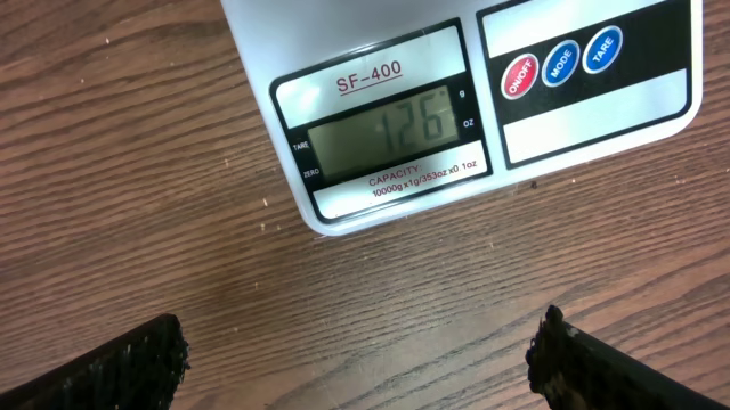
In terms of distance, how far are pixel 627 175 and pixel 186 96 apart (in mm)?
185

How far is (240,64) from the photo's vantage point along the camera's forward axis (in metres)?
0.146

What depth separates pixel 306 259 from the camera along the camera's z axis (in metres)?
0.163

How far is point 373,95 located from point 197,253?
10.3 centimetres

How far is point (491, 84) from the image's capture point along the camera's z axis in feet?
0.423

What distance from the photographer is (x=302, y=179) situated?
138 mm

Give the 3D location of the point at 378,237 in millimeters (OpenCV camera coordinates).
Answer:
(5, 14, 160)

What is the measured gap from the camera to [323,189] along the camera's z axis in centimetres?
14.0

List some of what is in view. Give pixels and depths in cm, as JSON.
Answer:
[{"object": "scale", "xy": [376, 79], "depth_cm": 12.7}]

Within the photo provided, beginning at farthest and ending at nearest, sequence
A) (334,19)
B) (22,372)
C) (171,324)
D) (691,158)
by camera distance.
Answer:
1. (22,372)
2. (691,158)
3. (334,19)
4. (171,324)

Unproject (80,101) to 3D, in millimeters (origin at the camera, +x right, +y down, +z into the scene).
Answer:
(-117, -43, 150)

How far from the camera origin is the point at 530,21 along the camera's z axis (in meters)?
0.123

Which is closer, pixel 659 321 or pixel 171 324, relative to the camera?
pixel 171 324

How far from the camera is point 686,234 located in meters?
0.158

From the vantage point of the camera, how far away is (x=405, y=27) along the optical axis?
0.122 metres

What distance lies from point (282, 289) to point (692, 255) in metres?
0.181

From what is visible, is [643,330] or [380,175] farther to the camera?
[643,330]

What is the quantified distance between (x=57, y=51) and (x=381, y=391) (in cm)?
20.1
